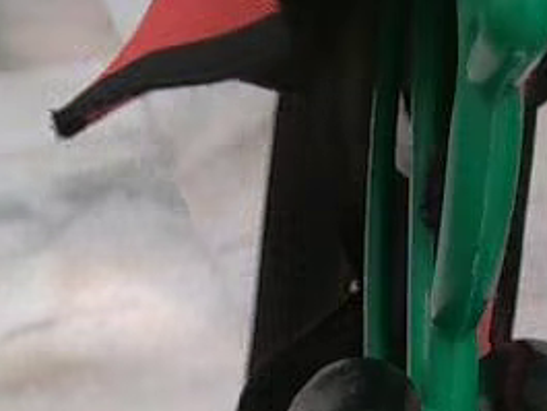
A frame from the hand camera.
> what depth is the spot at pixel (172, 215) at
961 millimetres
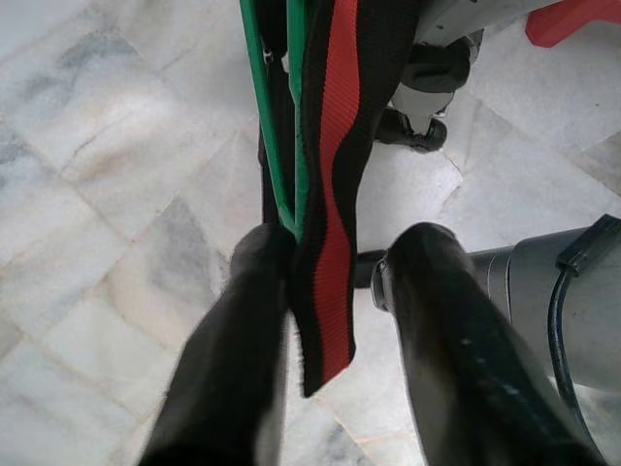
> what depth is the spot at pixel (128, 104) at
754 millimetres
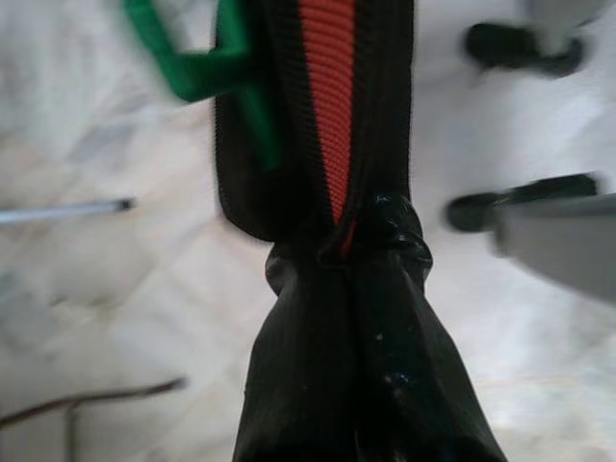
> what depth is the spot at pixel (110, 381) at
923 millimetres
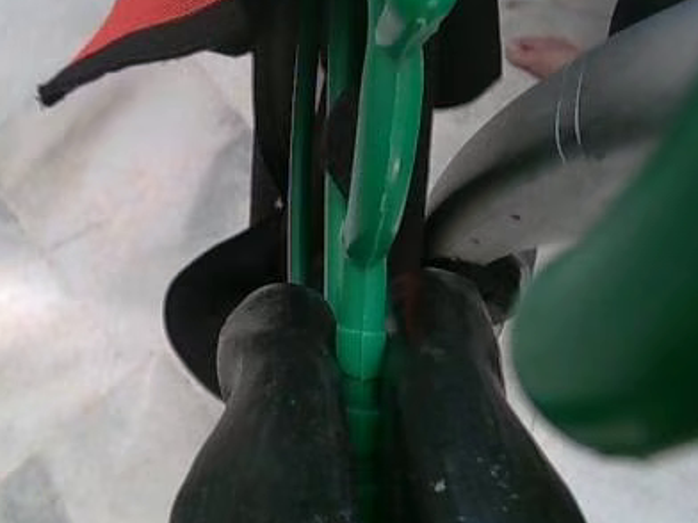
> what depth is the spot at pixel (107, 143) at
941 millimetres
